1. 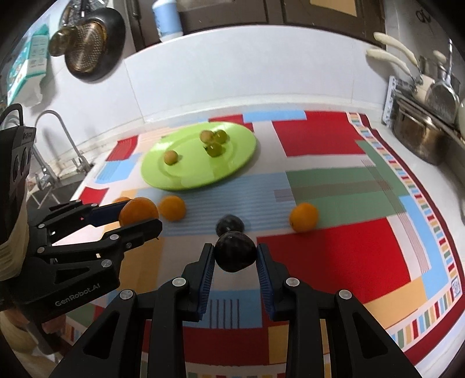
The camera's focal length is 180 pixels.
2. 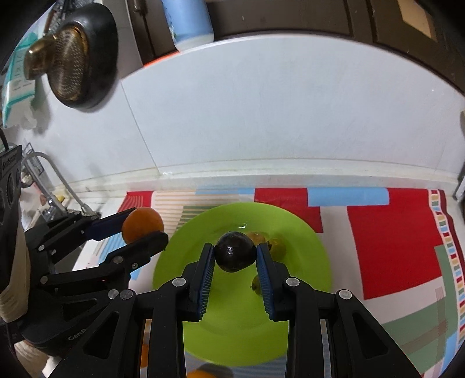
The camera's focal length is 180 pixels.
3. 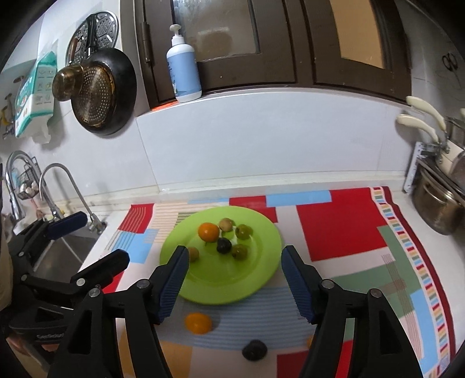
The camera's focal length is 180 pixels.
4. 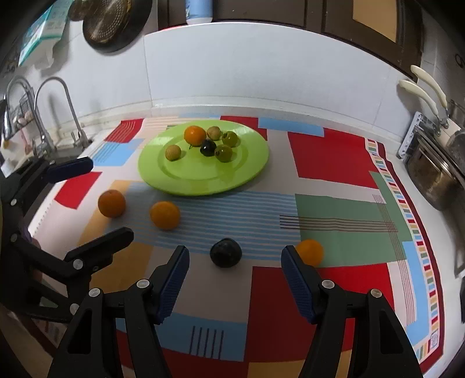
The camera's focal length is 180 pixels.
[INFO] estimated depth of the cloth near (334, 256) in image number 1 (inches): 6.5
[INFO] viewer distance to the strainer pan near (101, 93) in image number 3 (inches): 9.9
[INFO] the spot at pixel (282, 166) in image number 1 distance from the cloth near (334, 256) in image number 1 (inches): 6.4
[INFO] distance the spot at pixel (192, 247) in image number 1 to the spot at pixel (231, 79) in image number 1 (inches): 14.8
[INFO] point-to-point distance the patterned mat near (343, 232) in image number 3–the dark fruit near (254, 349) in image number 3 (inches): 10.5
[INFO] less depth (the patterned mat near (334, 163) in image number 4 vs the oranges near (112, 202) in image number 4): oranges
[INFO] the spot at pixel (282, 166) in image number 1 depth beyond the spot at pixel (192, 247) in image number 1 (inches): 3.1
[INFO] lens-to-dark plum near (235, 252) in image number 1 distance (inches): 4.4
